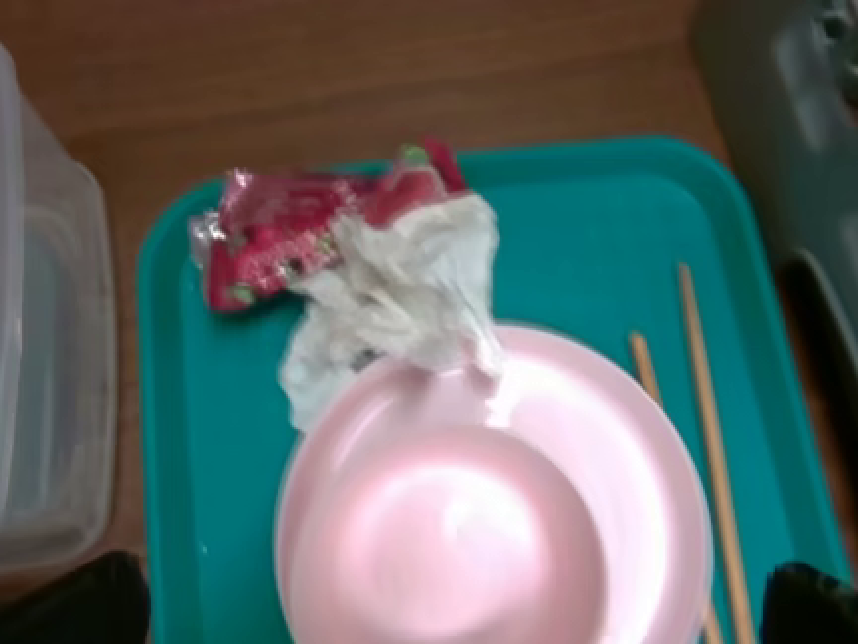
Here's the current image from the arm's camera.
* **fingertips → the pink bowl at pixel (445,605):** 20.1 centimeters.
